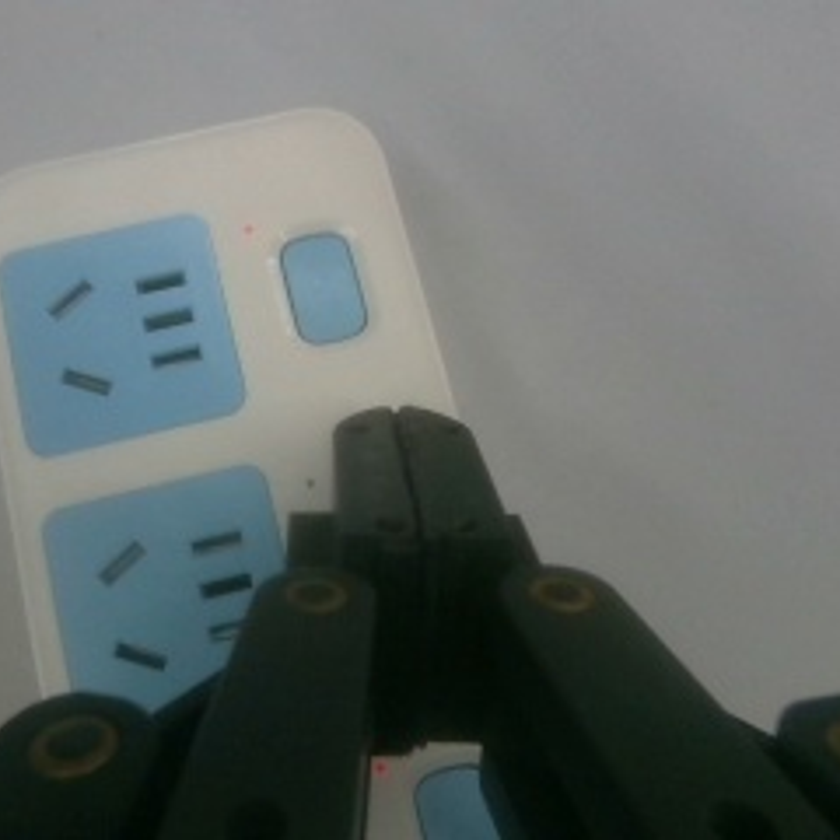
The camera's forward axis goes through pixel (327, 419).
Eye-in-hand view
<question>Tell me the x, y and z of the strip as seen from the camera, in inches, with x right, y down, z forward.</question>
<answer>(-0.9, -1.4, 4.9)</answer>
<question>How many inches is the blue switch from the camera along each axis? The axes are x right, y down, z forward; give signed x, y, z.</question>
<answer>(0.0, -0.8, 4.8)</answer>
